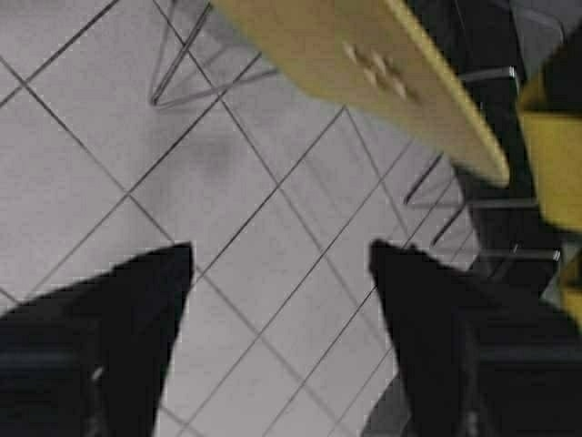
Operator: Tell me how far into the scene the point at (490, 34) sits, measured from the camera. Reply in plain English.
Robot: It's 1.50 metres away.
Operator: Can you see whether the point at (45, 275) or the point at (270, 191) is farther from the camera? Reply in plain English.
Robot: I'd go with the point at (270, 191).
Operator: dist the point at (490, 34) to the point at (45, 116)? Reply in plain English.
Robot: The distance is about 1.07 metres.
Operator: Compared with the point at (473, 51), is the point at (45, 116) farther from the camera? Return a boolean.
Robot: false
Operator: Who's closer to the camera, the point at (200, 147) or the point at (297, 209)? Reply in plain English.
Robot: Closer: the point at (200, 147)
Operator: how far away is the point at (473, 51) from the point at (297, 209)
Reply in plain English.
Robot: It comes to 0.67 metres.
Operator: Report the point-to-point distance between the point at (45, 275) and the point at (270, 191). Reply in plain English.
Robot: The distance is about 0.47 metres.
